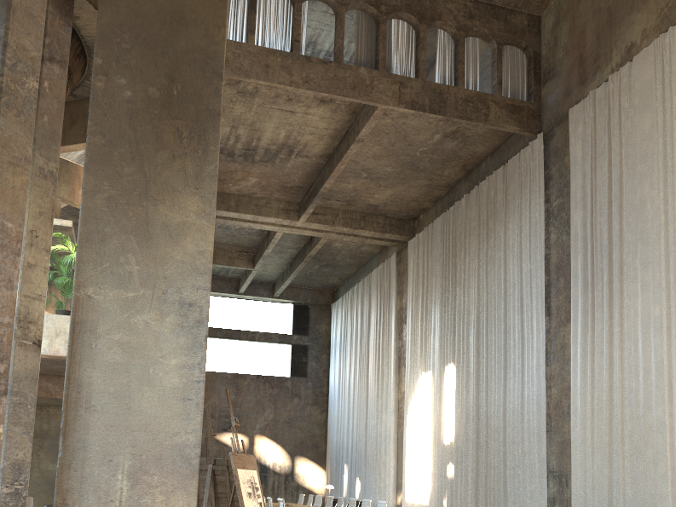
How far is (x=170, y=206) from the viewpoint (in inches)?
260

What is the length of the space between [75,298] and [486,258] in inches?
506

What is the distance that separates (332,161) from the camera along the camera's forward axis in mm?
19012

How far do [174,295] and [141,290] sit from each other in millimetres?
270

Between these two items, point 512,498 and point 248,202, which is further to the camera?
point 248,202

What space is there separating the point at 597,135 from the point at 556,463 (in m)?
6.17

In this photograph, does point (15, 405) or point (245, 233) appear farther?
point (245, 233)

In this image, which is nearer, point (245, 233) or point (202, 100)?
point (202, 100)

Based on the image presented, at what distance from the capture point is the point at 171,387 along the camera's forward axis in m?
6.16

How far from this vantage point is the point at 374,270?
85.4 ft

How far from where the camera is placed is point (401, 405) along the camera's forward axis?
73.4ft

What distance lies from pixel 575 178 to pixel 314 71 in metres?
5.45

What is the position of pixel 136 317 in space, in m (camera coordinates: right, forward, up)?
(-1.66, 6.25, -0.53)

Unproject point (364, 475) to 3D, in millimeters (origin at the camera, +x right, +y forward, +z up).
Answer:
(868, 24275, -7395)

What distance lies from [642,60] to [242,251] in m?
16.6

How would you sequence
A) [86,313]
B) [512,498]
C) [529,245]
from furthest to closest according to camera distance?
[529,245], [512,498], [86,313]

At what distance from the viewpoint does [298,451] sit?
97.4ft

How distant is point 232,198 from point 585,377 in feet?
39.5

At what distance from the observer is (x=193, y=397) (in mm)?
6181

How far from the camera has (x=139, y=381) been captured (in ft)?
20.0

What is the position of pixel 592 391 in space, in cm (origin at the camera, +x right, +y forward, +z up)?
(447, 1283, -240)

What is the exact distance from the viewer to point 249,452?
29148mm

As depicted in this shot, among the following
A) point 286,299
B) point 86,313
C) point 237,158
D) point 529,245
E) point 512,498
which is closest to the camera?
point 86,313
